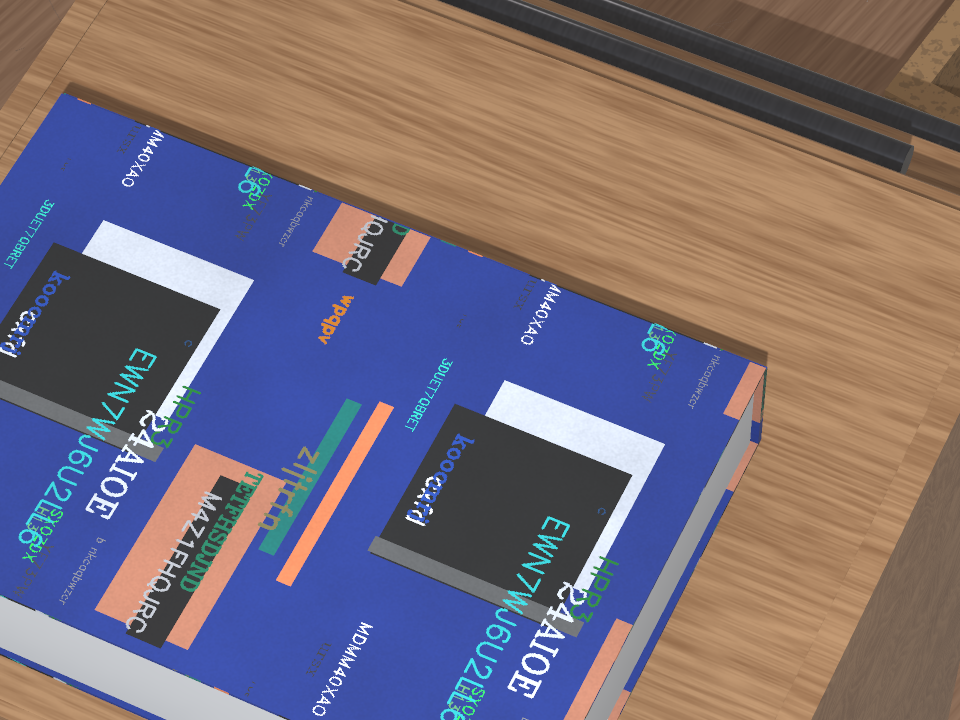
1. Measure pixel column 323, row 492 to pixel column 48, row 265, straight line. (Unit: inches)
3.8 inches.
2. Is pixel column 69, row 429 less than 70 inches away from where the picture was taken? (yes/no)
Yes.
3. Compute the norm of the vector from pixel column 209, row 217 to pixel column 436, row 319. (Unit: inches)
2.5 inches.
4. Estimate depth: pixel column 209, row 217. (Unit: inches)
35.0 inches.
5. Which one's further back, pixel column 952, row 103 or pixel column 48, row 265?
Pixel column 952, row 103.
6. Are the camera and pixel column 780, row 654 separated by more than 68 inches? (yes/no)
No.
